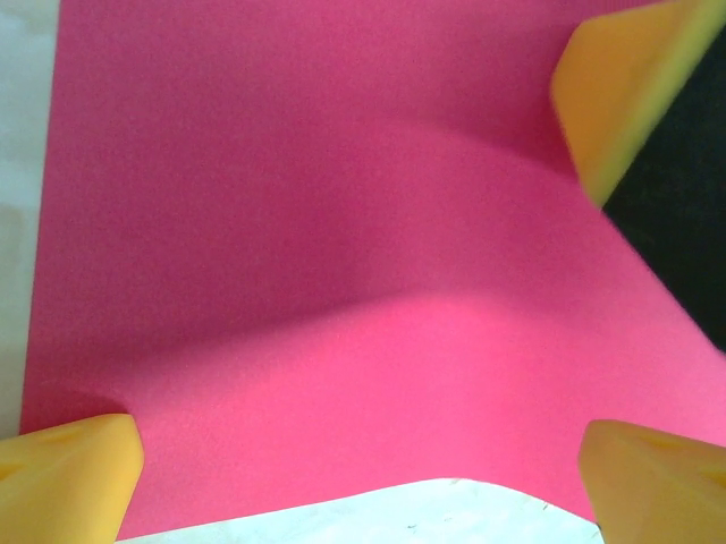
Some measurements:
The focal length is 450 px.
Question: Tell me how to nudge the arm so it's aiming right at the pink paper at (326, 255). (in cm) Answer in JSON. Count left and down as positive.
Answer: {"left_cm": 0.8, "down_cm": -3.1}

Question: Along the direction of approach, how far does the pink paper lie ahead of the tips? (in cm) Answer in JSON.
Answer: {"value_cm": 2.6}

